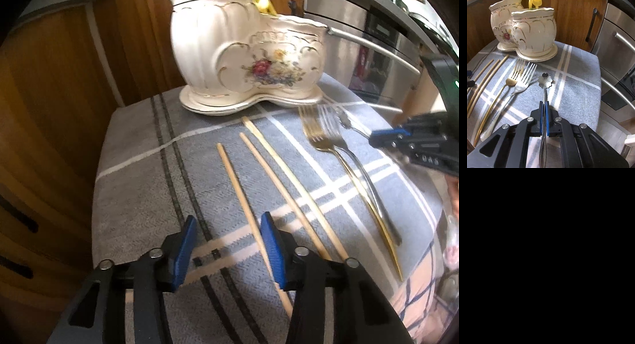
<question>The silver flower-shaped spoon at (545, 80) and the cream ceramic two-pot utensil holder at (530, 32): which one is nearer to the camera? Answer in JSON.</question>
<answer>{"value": "cream ceramic two-pot utensil holder"}</answer>
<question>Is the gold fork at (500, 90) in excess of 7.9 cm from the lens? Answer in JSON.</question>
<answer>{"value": true}</answer>
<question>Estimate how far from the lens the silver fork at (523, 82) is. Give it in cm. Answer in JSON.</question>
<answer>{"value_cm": 14.6}</answer>
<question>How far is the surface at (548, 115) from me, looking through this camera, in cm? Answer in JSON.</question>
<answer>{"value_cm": 8.6}</answer>
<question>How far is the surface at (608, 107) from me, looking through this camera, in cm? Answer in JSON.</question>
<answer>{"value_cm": 45.3}</answer>
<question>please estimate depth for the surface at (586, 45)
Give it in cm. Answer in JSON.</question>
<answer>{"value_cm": 28.9}</answer>
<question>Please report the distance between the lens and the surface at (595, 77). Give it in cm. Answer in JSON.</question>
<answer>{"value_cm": 17.2}</answer>
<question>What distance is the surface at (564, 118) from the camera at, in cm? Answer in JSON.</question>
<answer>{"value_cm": 11.9}</answer>
